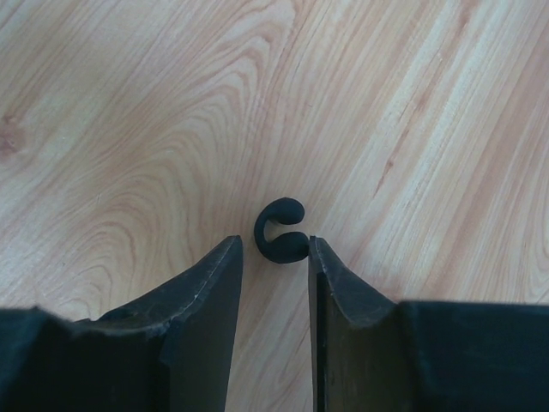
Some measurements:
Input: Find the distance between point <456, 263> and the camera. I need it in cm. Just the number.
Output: 19
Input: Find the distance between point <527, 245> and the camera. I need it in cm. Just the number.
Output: 21
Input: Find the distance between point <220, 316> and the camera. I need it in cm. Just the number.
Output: 11
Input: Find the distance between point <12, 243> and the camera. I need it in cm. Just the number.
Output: 13
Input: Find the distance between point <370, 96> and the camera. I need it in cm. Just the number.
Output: 18
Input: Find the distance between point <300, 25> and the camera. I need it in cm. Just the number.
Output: 16
